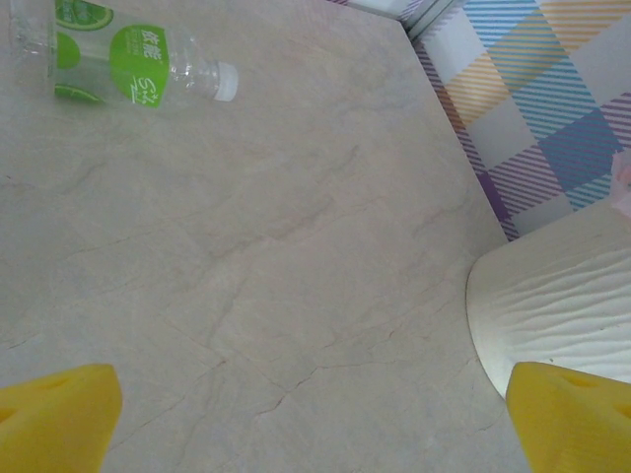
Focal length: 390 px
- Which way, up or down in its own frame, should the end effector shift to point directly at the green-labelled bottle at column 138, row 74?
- up
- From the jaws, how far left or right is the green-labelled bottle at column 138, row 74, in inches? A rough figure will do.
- left: 5 in
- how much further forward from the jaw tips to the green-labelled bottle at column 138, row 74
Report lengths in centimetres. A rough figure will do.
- around 24 cm
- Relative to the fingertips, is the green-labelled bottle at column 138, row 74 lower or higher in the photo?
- higher
